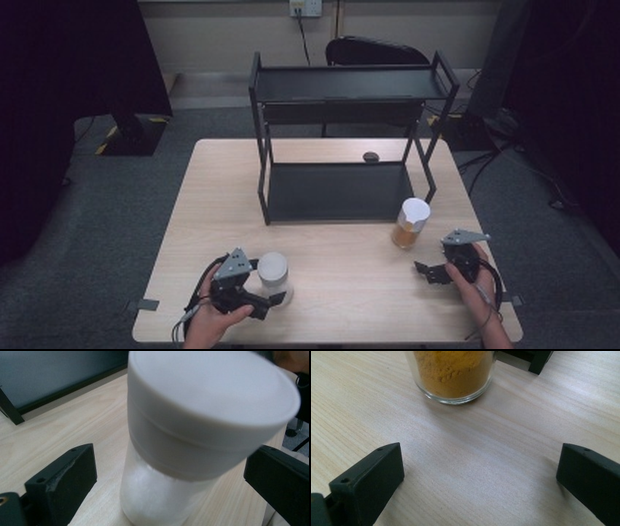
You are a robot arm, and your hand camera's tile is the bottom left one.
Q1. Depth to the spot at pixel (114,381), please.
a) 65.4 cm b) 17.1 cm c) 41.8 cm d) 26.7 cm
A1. d) 26.7 cm

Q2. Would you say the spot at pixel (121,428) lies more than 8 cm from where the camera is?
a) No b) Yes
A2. b) Yes

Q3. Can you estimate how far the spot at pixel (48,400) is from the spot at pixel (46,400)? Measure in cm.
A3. 0.3 cm

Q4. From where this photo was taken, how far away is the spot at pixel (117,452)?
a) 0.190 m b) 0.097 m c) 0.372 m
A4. a) 0.190 m

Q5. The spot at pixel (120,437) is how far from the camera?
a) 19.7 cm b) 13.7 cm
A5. a) 19.7 cm

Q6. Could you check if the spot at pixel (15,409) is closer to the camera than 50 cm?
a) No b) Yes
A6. b) Yes

